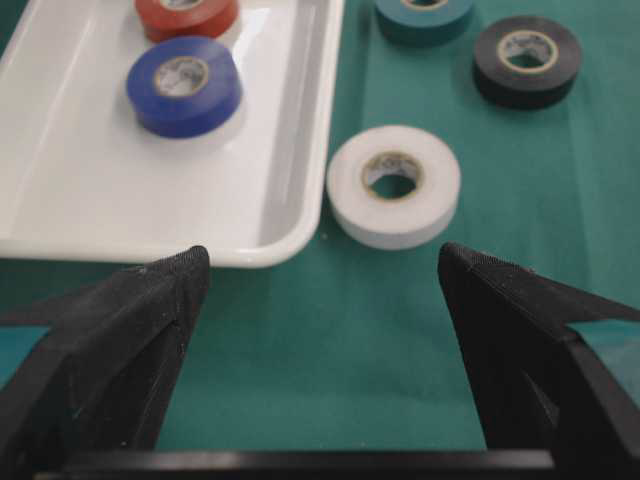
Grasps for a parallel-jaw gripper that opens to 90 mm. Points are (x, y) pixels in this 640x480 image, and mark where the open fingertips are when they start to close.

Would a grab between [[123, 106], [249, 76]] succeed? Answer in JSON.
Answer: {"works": true}

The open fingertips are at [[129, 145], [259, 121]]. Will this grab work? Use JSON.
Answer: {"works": false, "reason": "slips"}

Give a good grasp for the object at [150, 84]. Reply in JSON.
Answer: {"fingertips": [[124, 116], [249, 71]]}

